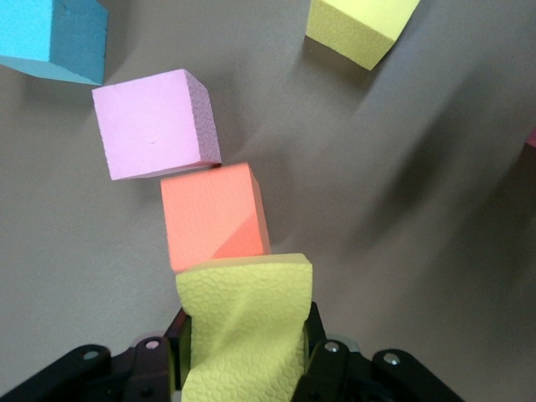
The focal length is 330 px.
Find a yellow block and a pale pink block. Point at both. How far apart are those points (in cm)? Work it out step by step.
Yellow block: at (360, 29), depth ≈ 20.4 cm
Pale pink block: at (155, 119), depth ≈ 20.7 cm
Difference in the image plane ≈ 14.2 cm
Depth difference = 20.7 − 20.4 = 0.3 cm
Distance = √(difference in the image plane² + depth difference²) = √(14.2² + 0.3²) = 14.2 cm
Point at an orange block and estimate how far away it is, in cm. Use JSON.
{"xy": [213, 207], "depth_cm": 20.9}
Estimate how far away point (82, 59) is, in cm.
23.6
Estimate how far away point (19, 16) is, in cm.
20.3
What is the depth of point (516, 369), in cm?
27.6
